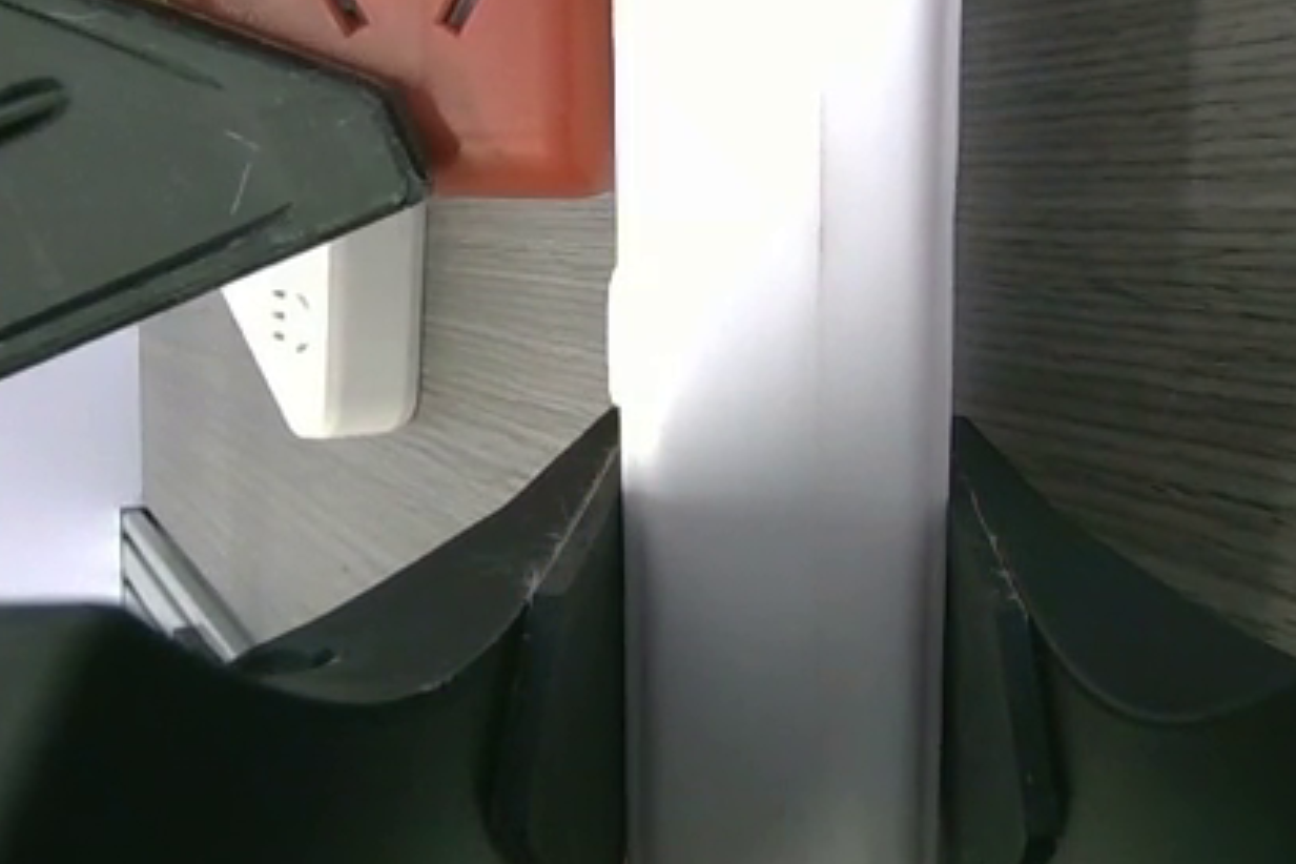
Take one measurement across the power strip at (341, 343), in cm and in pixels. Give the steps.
True size ≈ 5.3 cm
Endpoints: (265, 376), (422, 310)
Size in pixels = √((422 − 265)² + (376 − 310)²) = 170 px
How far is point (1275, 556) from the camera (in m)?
0.145
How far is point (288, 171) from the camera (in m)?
0.123
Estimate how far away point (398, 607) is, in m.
0.084
